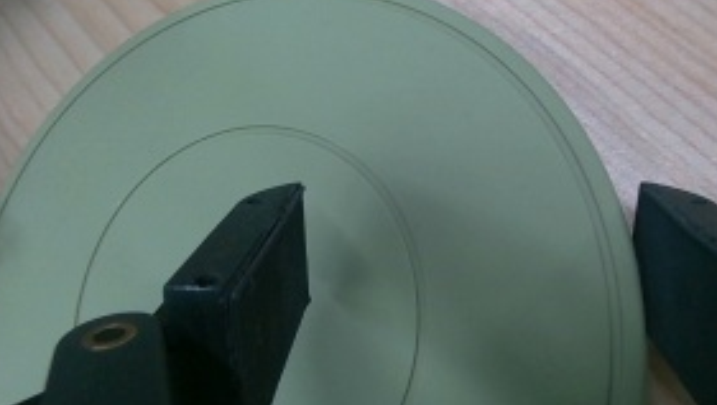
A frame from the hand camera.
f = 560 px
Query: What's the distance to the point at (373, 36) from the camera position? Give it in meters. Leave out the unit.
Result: 0.126
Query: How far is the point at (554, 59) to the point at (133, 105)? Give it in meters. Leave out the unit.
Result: 0.103
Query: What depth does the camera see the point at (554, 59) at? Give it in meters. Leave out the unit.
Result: 0.119
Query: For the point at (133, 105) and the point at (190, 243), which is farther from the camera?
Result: point at (133, 105)
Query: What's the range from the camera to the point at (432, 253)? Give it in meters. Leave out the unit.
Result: 0.112
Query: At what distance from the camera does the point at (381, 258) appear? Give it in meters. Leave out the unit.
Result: 0.116
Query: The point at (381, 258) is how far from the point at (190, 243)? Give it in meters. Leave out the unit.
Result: 0.039
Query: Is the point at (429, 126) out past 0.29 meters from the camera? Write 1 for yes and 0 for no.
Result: 0
